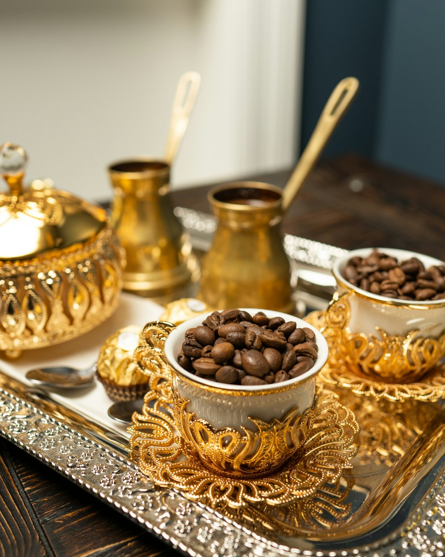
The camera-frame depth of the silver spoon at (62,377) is 19.2 inches.
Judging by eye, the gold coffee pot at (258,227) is 20.3 inches from the camera.
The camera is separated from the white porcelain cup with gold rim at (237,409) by 15.4 inches.
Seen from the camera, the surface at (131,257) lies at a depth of 23.0 inches.
